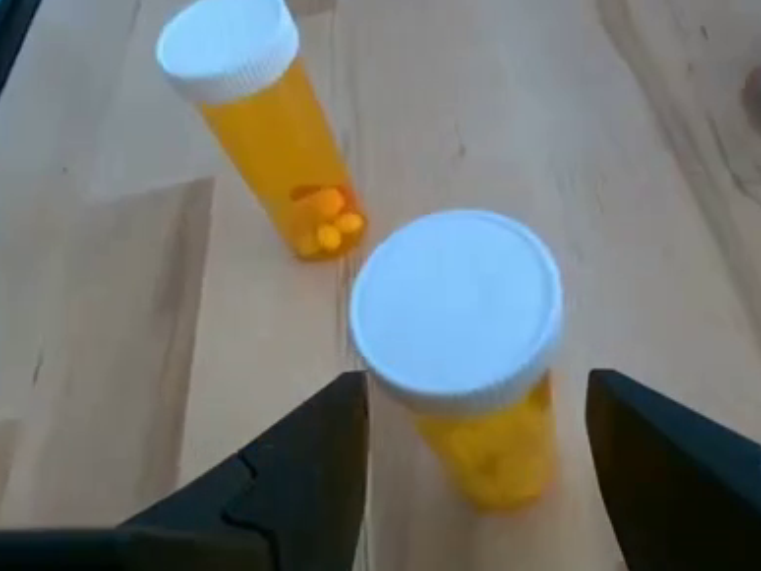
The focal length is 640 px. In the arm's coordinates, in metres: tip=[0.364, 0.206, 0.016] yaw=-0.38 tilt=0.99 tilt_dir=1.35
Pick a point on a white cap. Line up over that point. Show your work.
White cap: pixel (457, 302)
Where the gripper would land: (487, 394)
Error right in the picture ≈ 0.002 m
Error up in the picture ≈ -0.006 m (measured parallel to the ground, though from here the point appears above the landing spot)
Picture right, in the arm's axes = (cos(yaw), sin(yaw)) = (cos(-0.38), sin(-0.38)) = (0.929, -0.371)
Picture up, in the arm's axes = (-sin(yaw), cos(yaw)) = (0.371, 0.929)
Move = error right · picture right + error up · picture up = 0.002 · (0.929, -0.371) + (-0.006) · (0.371, 0.929) = (0.000, -0.006) m
New position = tip + move = (0.364, 0.206) + (0.000, -0.006) = (0.364, 0.200) m
Distance to move = √(0.000² + (-0.006)²) = 0.006 m
Lined up already (within 0.02 m)? 0.006 < 0.02, so yes
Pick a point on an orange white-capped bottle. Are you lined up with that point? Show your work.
Orange white-capped bottle: pixel (229, 46)
Where the gripper would land: (487, 394)
Error right in the picture ≈ -0.038 m
Error up in the picture ≈ 0.055 m
Picture right, in the arm's axes = (cos(yaw), sin(yaw)) = (cos(-0.38), sin(-0.38)) = (0.929, -0.371)
Picture up, in the arm's axes = (-sin(yaw), cos(yaw)) = (0.371, 0.929)
Move = error right · picture right + error up · picture up = -0.038 · (0.929, -0.371) + 0.055 · (0.371, 0.929) = (-0.015, 0.065) m
New position = tip + move = (0.364, 0.206) + (-0.015, 0.065) = (0.349, 0.271) m
Distance to move = √((-0.015)² + 0.065²) = 0.067 m
Lined up (within 0.02 m)? 0.067 ≥ 0.02, so no
